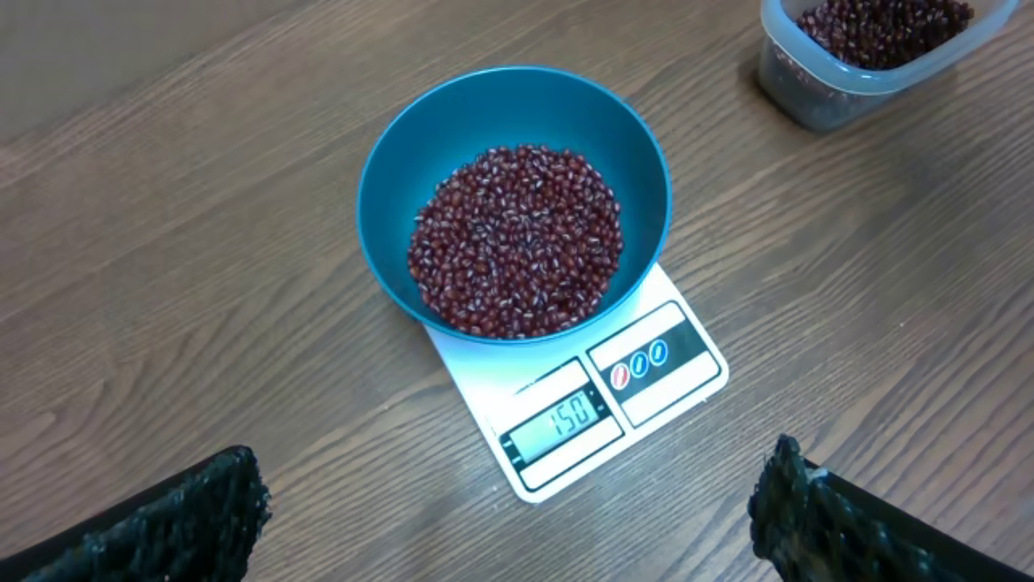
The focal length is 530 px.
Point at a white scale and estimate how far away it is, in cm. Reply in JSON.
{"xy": [569, 396], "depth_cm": 32.2}
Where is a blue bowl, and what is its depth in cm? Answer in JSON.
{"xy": [508, 105], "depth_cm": 32.7}
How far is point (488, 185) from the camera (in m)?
0.338
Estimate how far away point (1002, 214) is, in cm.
36.8
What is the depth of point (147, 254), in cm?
39.5
